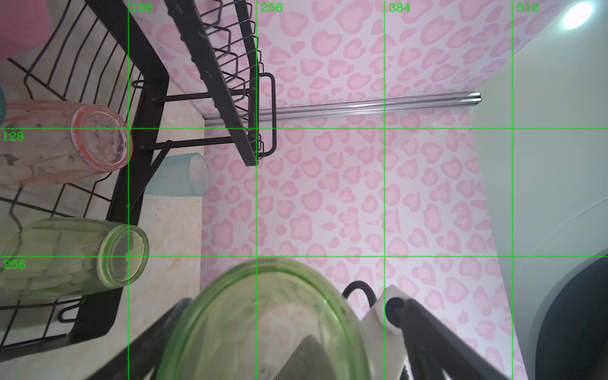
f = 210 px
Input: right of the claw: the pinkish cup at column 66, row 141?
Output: no
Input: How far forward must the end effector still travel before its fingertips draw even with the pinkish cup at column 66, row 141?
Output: 13.0cm
